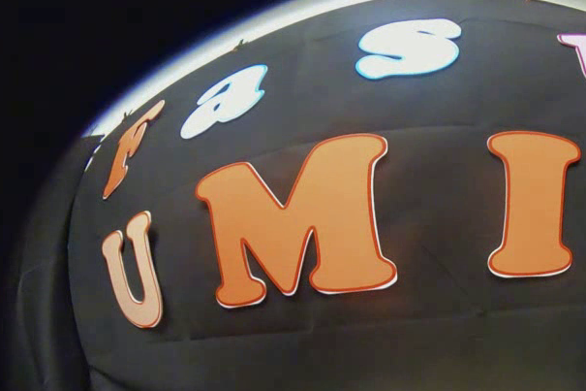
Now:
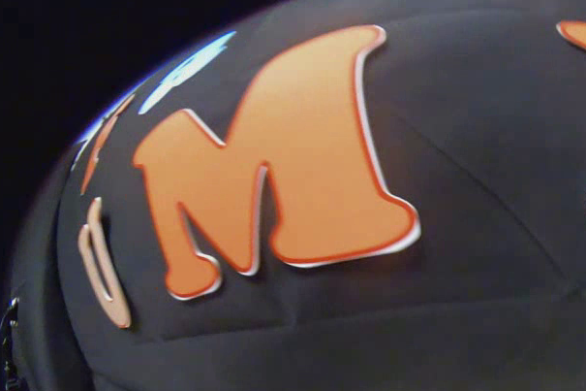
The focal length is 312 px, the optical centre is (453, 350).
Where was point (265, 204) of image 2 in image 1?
[309, 252]
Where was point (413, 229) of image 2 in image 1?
[394, 277]
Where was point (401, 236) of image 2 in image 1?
[387, 280]
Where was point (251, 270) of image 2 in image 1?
[291, 292]
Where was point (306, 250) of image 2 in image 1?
[331, 284]
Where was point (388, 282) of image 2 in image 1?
[373, 304]
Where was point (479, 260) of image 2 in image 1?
[428, 295]
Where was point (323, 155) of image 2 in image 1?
[348, 230]
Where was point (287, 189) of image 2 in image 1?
[324, 245]
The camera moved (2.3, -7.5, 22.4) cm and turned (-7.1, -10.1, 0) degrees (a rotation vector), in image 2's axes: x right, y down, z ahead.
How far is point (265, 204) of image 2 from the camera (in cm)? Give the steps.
In image 1: (309, 252)
Lens distortion: too large to triangulate
Depth ≈ 22.3 cm
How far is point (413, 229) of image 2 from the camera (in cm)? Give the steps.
In image 1: (394, 277)
Lens distortion: too large to triangulate
Depth ≈ 25.5 cm
